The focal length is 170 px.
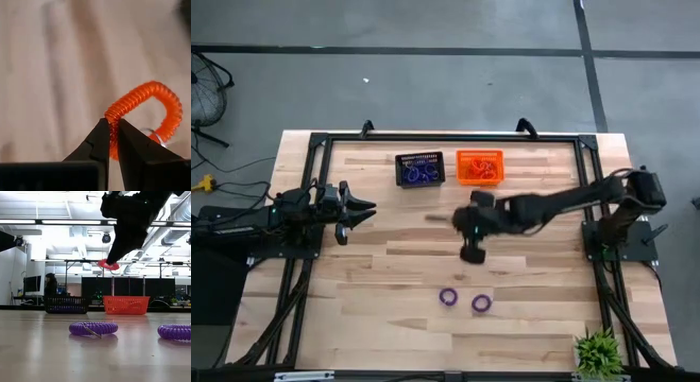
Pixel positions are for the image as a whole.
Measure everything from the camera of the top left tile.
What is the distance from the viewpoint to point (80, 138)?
22.4 cm

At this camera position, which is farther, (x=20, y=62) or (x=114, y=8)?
(x=114, y=8)

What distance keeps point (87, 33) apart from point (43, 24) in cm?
7.0

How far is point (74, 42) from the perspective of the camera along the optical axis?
0.259 metres

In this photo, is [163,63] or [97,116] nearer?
[97,116]

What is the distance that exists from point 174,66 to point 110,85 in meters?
0.106

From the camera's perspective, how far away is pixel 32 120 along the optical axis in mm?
223

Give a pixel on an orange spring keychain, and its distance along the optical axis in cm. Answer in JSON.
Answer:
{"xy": [148, 114], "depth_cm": 23.6}

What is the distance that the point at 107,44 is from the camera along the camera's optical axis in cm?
26.1

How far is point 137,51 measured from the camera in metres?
0.262

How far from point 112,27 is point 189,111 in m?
0.170

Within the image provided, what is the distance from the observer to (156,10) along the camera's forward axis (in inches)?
11.28

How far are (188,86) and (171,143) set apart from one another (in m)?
0.087

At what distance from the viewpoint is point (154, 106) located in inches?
9.45

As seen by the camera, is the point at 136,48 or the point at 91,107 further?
the point at 136,48

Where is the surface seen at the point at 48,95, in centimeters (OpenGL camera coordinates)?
(-6.4, 0.0, -23.3)

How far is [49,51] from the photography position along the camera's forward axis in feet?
0.825

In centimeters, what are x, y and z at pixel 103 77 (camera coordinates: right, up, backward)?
(1.2, 2.6, -24.6)
